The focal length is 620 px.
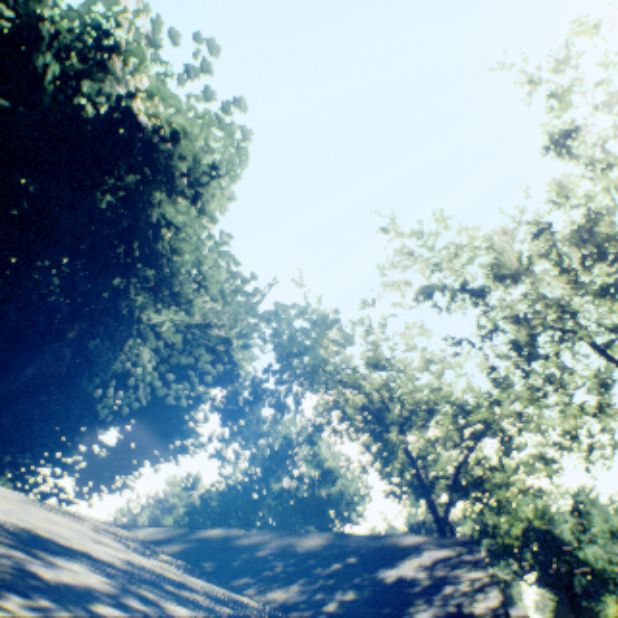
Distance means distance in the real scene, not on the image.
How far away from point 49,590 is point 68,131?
17014 millimetres

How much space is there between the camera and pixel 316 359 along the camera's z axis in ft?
85.4

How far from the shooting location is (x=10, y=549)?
17.6 feet

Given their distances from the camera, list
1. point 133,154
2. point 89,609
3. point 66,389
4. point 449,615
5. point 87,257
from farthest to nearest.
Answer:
point 66,389 > point 87,257 > point 133,154 > point 449,615 > point 89,609

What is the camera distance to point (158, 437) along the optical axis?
83.4 feet

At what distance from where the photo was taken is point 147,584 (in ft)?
23.4

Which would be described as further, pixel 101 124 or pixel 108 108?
pixel 108 108

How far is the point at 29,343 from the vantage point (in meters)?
25.0

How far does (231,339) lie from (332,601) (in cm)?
1571

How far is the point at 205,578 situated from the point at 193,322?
28.2 feet

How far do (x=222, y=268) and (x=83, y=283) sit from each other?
165 inches

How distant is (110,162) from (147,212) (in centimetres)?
223

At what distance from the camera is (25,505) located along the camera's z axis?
11082 millimetres

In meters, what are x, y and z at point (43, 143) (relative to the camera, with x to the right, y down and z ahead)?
(-7.41, -4.52, 17.08)

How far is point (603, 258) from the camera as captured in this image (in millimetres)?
22320

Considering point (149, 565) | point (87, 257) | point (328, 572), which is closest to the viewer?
point (149, 565)

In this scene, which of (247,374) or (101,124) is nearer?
(101,124)

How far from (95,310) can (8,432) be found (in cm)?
642

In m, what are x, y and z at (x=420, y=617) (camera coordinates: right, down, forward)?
(2.11, 5.94, 11.51)

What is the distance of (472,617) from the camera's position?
11537 millimetres

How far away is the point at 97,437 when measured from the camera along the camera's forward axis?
23.4 metres

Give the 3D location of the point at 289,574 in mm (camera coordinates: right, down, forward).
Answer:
(-489, 6223, 13882)

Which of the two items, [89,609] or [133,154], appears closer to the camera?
[89,609]
